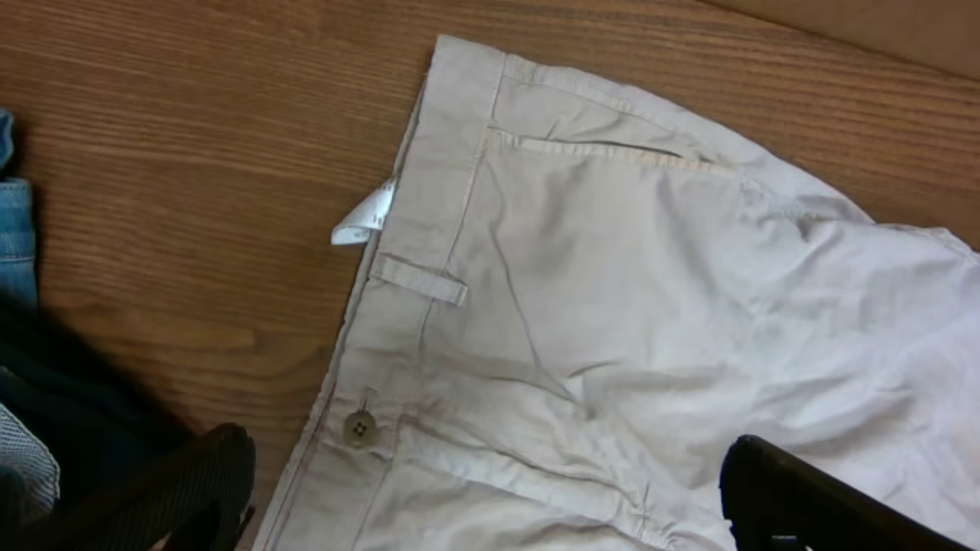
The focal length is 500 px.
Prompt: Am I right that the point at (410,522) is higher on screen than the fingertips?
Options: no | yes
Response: no

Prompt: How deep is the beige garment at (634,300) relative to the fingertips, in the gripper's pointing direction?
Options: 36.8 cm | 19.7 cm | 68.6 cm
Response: 19.7 cm

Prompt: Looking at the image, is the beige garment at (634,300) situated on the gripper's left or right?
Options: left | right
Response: right

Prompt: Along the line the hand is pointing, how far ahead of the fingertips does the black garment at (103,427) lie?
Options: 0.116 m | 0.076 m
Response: 0.116 m

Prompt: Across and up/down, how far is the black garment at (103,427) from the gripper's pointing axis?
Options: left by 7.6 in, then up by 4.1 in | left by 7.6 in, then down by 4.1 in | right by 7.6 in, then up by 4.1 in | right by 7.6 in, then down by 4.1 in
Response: left by 7.6 in, then down by 4.1 in

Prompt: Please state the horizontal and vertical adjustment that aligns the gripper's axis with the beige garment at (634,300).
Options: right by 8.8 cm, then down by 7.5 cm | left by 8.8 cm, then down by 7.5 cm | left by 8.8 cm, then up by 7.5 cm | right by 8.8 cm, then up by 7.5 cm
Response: right by 8.8 cm, then down by 7.5 cm

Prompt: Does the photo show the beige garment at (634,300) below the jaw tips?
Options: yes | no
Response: no

